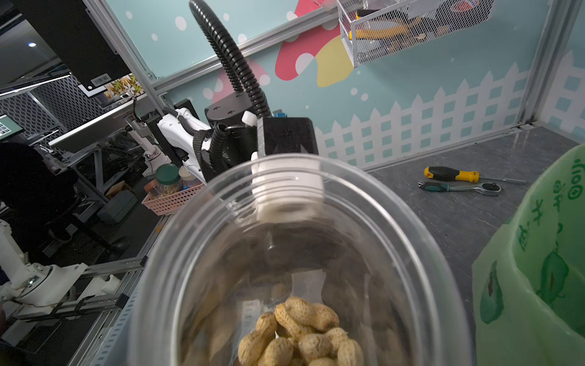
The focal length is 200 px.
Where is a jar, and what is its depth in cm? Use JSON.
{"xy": [167, 172], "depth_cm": 73.6}
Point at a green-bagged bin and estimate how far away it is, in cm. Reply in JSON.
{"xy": [529, 267], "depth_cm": 16.3}
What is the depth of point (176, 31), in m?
0.521
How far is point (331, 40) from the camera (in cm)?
52.5
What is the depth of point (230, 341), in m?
0.066
